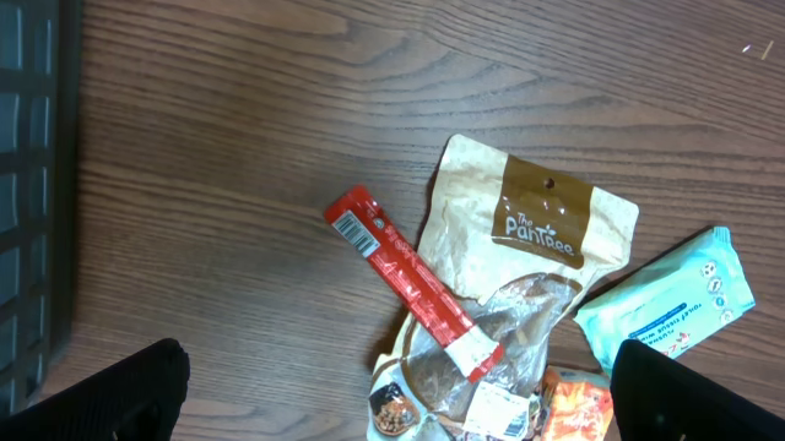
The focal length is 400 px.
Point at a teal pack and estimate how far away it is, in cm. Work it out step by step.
Pixel: (685, 295)
Opposite edges: (594, 354), (738, 262)
Size in pixels = √((738 - 594)² + (354 - 262)²) = 171 px
Real size ≈ 12.8 cm
Distance from the camera = focal length × real size / size in pixels = 400 × 12.8 / 171 = 29.9 cm
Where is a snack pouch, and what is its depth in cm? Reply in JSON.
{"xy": [528, 233], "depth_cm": 26.5}
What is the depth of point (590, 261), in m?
0.276
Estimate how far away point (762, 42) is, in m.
0.278
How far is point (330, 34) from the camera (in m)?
0.246
